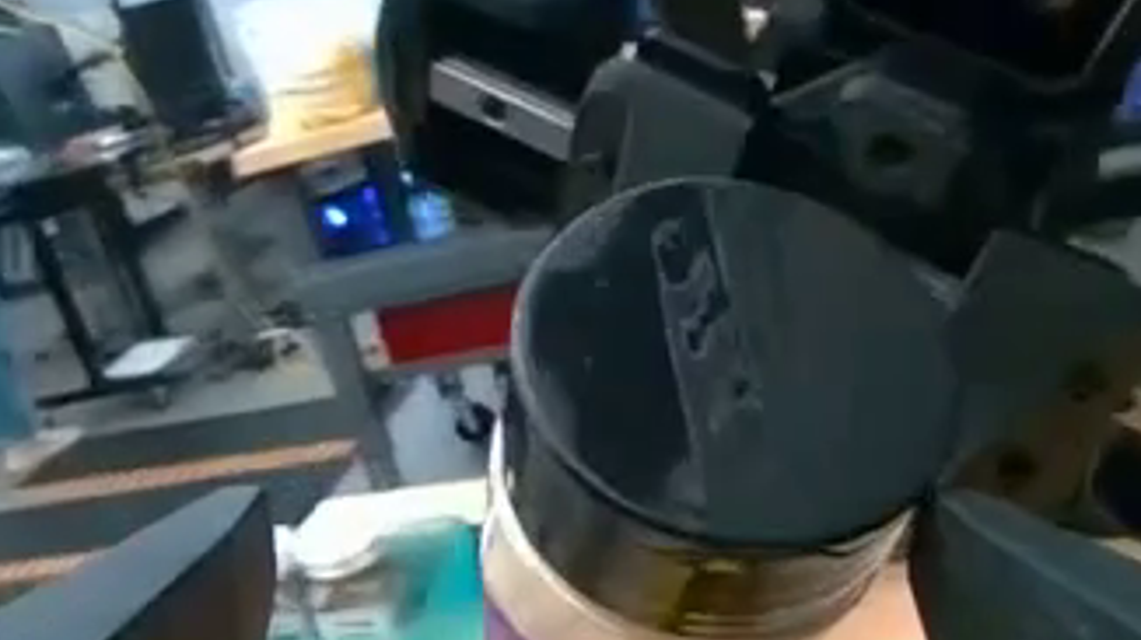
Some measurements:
From the image, the width of the dark lid seen at (736, 382) is estimated at 4 centimeters.
The dark lid seen at (736, 382) appears at a camera distance of 10 centimeters.
